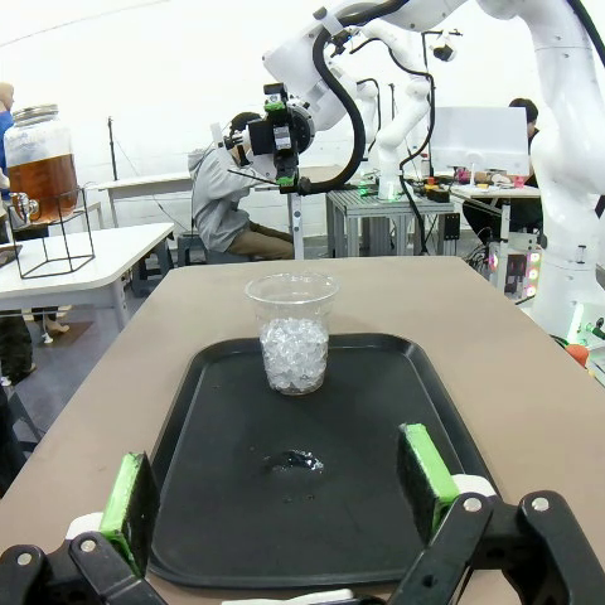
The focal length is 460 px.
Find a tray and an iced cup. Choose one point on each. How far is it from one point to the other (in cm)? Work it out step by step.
Tray: pixel (252, 517), depth ≈ 30.8 cm
Iced cup: pixel (291, 305), depth ≈ 40.3 cm
Offset across the image ≈ 15.8 cm
Depth offset = 40.3 − 30.8 = 9.5 cm
Straight-line distance = √(offset across the image² + depth offset²) = √(15.8² + 9.5²) = 18.4 cm
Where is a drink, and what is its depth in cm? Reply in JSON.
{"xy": [48, 182], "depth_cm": 87.4}
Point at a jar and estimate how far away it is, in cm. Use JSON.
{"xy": [39, 156], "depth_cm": 84.7}
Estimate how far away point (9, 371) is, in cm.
227.4
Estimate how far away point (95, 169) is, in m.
4.006
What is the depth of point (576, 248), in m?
0.651
